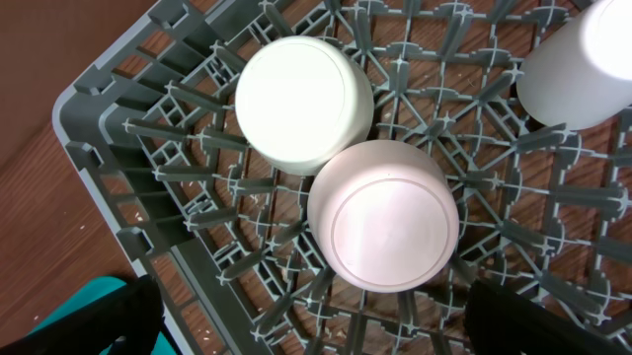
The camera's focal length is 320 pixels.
### how far is the cup at pixel (382,215) in front of gripper along the direction its pointing
(in inches)
Around 4.5in.

### how much do we shift the wrist sideways to center the fingers on the cup at pixel (382,215)
(in inches)
Right 1.8in.

